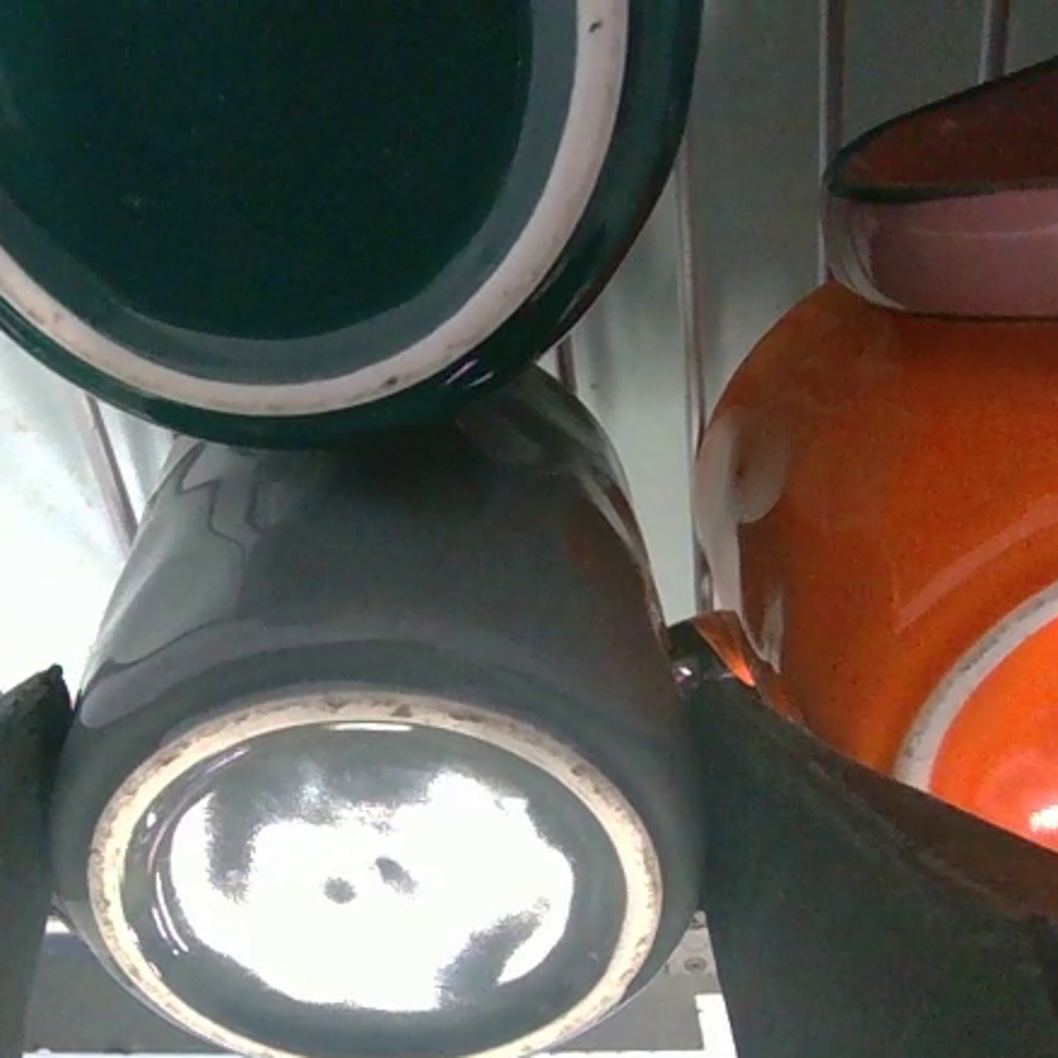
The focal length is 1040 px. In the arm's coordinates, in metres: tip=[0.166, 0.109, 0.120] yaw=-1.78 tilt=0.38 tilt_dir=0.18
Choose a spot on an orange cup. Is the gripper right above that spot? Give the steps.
Orange cup: pixel (1056, 524)
Spot straight below the gripper: (383, 696)
Gap right in the picture ~ 0.073 m
Gap up in the picture ~ 0.041 m
Picture right, in the arm's axes = (cos(yaw), sin(yaw)) = (cos(-1.78), sin(-1.78)) = (-0.208, -0.978)
Picture up, in the arm's axes = (-sin(yaw), cos(yaw)) = (0.978, -0.208)
Move = gap right * picture right + gap up * picture up = 0.073 * (-0.208, -0.978) + 0.041 * (0.978, -0.208) = (0.025, -0.080) m
Target = tip + move = (0.166, 0.109) + (0.025, -0.080) = (0.191, 0.029) m
Distance to move = sqrt(0.025**2 + (-0.080)**2) = 0.084 m
Lined up (within 0.02 m)? 0.084 >= 0.02, so no
